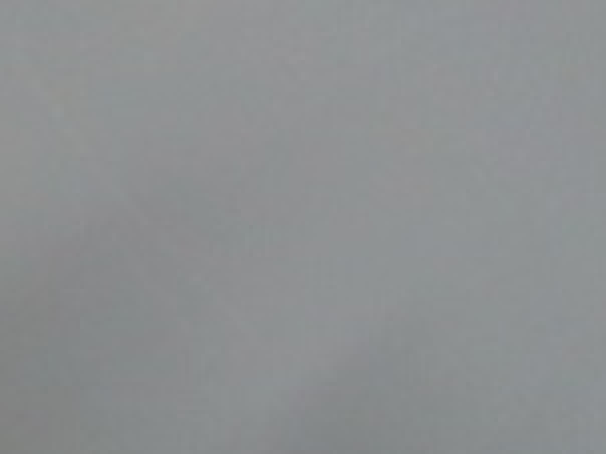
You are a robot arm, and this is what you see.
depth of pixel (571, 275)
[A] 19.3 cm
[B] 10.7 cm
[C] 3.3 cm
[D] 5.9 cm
A
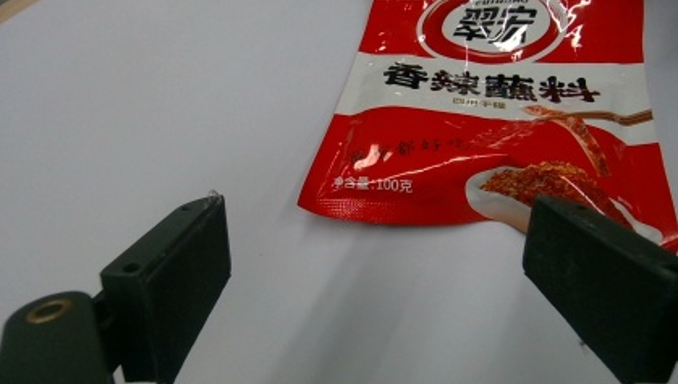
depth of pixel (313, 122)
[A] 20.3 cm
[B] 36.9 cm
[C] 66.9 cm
A
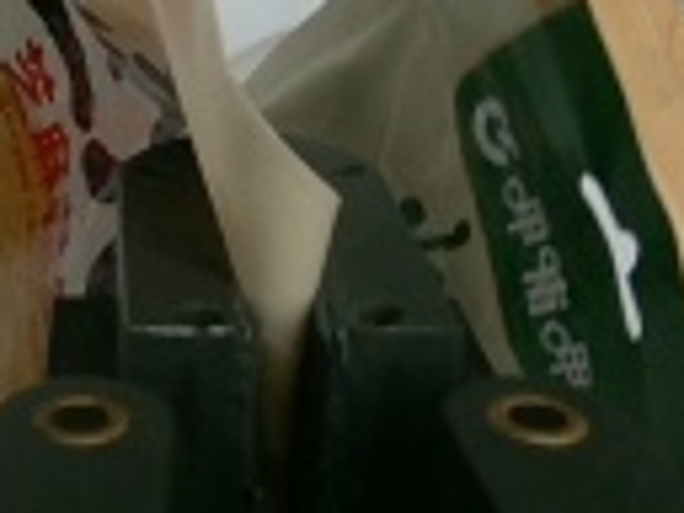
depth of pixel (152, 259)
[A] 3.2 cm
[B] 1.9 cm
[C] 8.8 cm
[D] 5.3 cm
C
